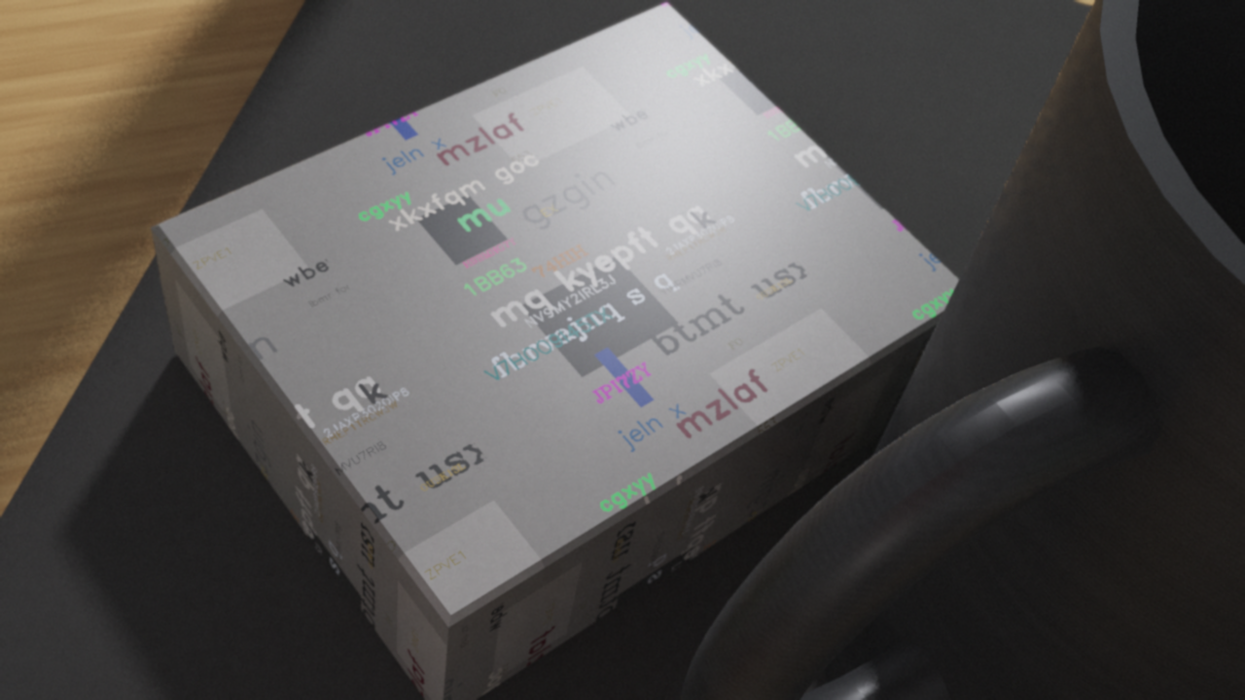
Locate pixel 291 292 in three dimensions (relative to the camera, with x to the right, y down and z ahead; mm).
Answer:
(-42, -7, 190)

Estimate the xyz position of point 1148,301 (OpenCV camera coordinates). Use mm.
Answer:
(42, -4, 120)

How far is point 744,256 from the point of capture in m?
0.203

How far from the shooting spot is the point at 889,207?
0.252 m

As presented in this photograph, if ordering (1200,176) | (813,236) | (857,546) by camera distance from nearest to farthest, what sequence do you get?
(857,546), (1200,176), (813,236)

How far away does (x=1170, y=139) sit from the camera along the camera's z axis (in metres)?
0.172

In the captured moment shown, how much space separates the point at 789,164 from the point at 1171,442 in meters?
0.099

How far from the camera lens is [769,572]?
12.3 cm

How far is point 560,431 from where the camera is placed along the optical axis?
0.183m

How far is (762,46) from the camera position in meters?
0.271

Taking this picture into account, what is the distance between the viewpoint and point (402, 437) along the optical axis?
0.180 metres

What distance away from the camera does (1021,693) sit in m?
0.158

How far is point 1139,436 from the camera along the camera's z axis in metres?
0.122

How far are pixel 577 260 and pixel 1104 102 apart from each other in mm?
90

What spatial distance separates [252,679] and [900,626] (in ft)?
0.264

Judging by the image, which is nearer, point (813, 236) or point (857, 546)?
point (857, 546)

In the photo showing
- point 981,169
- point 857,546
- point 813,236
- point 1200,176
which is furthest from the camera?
point 981,169

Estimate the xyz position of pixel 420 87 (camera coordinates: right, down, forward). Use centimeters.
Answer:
(-3.4, -4.4, 25.4)

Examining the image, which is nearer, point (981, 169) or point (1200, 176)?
point (1200, 176)

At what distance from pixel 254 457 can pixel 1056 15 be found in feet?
0.568

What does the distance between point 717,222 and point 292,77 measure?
0.283ft

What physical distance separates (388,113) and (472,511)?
9.7cm
